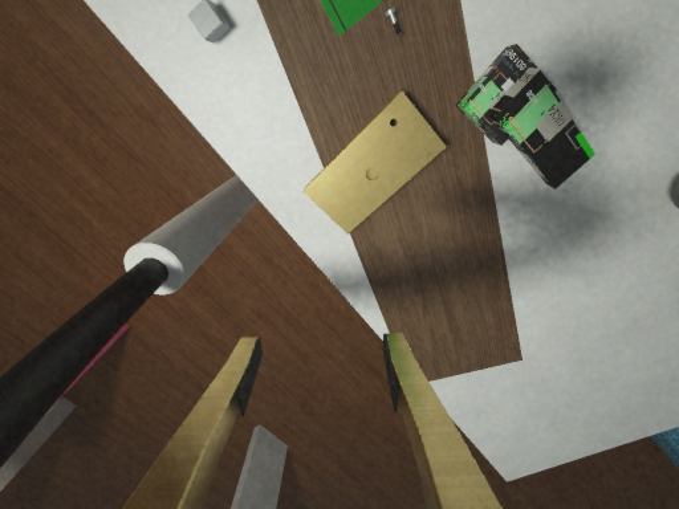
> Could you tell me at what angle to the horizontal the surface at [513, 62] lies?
Approx. 0°.
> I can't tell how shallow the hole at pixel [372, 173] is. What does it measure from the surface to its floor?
Approx. 0.7 centimeters.
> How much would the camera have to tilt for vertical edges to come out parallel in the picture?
Approx. 63°.
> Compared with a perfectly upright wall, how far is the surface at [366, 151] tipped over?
Approx. 90°.
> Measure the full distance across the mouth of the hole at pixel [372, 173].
Approx. 1.7 centimeters.
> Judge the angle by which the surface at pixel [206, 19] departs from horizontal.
Approx. 0°.
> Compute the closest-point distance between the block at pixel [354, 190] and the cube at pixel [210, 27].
Approx. 17.8 centimeters.
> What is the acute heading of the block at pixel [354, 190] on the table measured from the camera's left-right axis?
Approx. 45°.
